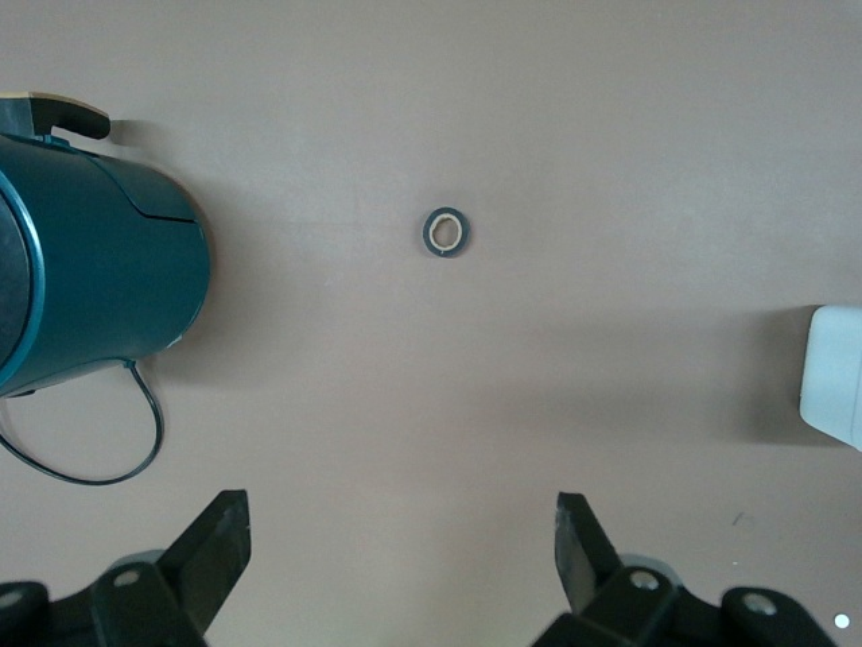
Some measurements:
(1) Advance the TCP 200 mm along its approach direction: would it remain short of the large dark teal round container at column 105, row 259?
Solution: Yes
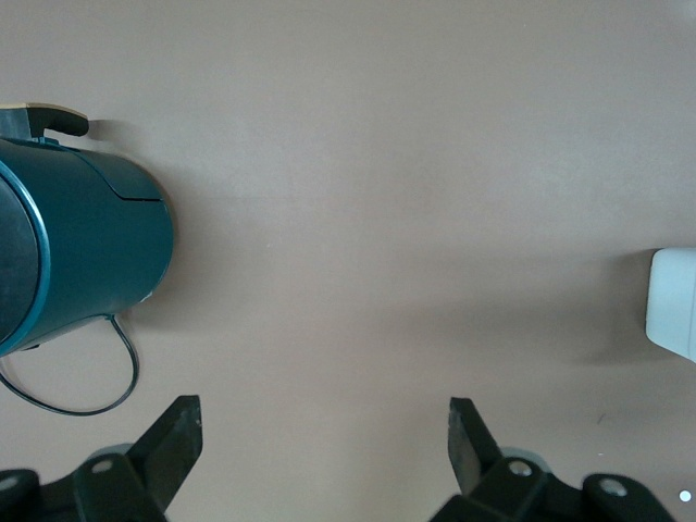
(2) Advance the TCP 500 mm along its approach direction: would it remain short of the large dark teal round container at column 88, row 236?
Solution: No
